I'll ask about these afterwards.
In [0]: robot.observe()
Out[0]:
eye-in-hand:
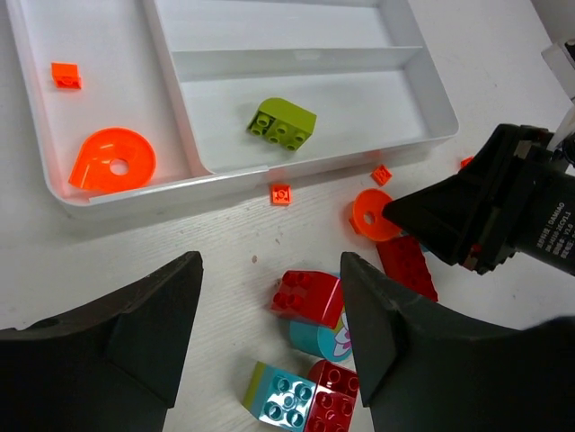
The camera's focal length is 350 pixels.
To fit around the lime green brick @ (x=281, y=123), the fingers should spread 4.6 cm.
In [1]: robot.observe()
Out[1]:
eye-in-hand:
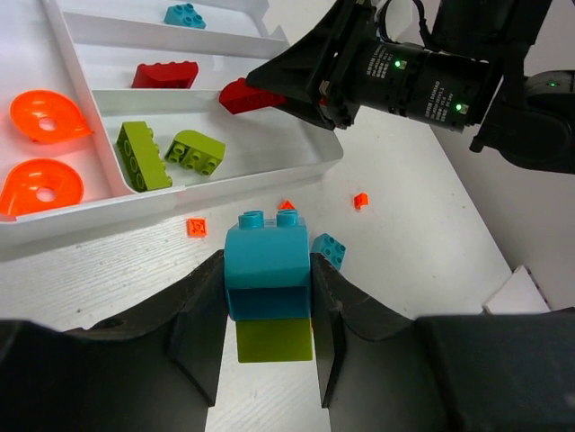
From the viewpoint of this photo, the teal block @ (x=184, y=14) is 39.2 cm away.
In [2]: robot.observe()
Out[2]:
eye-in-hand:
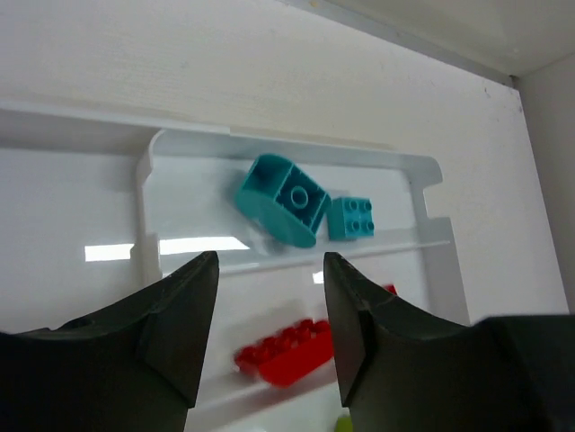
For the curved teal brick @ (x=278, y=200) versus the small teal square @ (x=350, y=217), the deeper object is the small teal square.
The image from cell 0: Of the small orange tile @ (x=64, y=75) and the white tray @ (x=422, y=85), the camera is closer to the small orange tile.
